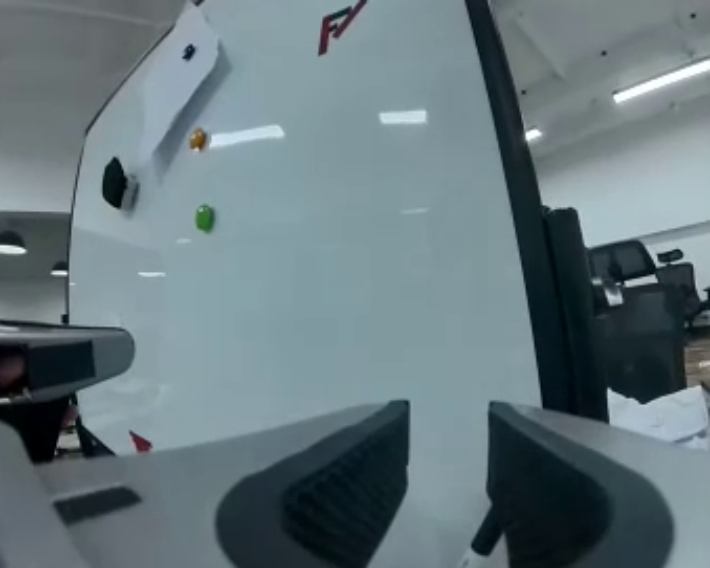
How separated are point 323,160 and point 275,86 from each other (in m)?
0.14

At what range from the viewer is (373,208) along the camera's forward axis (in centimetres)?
24.6

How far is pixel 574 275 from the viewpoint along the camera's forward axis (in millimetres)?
155

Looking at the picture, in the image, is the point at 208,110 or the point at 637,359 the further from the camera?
the point at 637,359

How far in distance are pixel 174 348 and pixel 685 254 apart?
5.17m

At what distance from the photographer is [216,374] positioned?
362mm

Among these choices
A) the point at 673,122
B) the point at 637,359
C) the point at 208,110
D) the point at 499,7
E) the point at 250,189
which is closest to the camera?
the point at 250,189

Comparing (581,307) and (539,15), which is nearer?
(581,307)

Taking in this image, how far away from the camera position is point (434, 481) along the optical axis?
218 mm

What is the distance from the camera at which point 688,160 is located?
8.357 ft

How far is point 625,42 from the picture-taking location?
2.06 meters

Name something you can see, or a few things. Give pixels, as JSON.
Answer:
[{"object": "marker", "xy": [472, 550]}]

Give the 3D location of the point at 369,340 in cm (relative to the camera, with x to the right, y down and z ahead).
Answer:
(1.1, 4.4, 24.8)

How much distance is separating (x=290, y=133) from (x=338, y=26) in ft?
0.42

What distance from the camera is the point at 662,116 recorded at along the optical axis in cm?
270.2

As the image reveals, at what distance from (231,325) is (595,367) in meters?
0.33

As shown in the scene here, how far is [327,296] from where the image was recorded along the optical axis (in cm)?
27.0

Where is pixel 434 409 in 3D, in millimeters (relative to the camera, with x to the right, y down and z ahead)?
(54, 92, 218)
